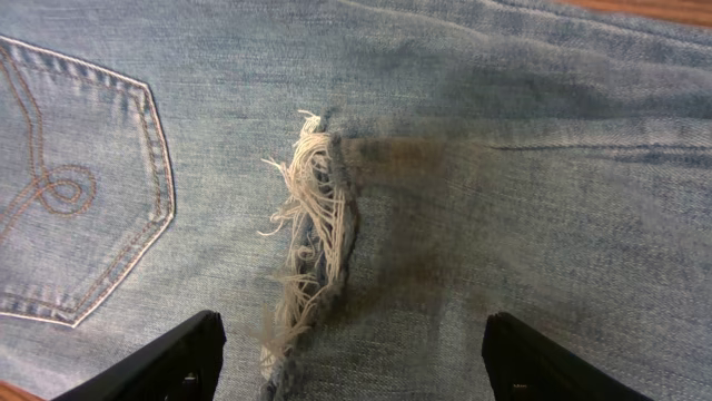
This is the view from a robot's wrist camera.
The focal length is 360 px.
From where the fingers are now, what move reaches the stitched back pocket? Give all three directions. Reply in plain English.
Roughly 12.1 cm to the left, 0.2 cm up and 7.5 cm forward.
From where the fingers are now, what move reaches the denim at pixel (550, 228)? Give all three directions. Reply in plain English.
Roughly 6.9 cm to the right, 0.9 cm up and 3.9 cm forward.
